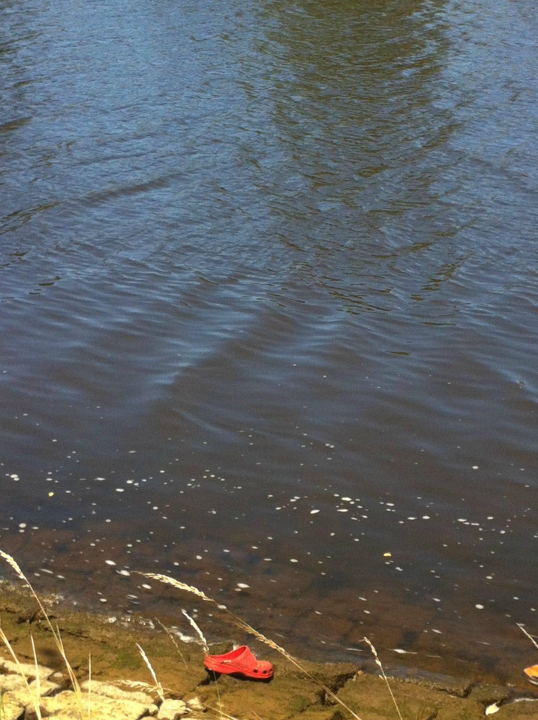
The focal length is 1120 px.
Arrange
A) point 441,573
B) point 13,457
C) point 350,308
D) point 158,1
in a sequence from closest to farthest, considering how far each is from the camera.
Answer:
1. point 441,573
2. point 13,457
3. point 350,308
4. point 158,1

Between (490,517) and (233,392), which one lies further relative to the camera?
(233,392)

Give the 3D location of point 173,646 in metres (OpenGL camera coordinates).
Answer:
(-0.50, -1.51, -5.98)

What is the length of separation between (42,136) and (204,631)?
1309 cm

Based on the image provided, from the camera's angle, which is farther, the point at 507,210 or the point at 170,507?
the point at 507,210

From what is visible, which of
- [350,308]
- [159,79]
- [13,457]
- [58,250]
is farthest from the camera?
[159,79]

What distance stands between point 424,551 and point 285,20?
23.7 meters

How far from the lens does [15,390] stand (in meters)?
9.33

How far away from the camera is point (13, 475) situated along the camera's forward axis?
315 inches

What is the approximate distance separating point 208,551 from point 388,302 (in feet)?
15.0

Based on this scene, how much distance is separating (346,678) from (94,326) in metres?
5.65

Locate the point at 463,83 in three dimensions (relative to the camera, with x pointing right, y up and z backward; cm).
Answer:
(371, 528, -2106)

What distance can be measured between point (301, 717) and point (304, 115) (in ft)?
47.9

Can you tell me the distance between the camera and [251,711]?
17.3 feet

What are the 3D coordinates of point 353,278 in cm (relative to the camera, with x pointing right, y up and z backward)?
(87, 85, -1157)

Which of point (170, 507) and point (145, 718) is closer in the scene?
point (145, 718)

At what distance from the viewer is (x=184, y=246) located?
12772 mm

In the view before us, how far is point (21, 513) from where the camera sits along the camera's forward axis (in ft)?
24.6

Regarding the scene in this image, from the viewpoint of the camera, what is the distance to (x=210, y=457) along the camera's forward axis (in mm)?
8180

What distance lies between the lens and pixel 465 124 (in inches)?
711

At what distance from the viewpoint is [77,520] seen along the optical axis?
7.39 m

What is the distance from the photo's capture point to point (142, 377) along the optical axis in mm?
9440

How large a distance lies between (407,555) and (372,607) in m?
0.66
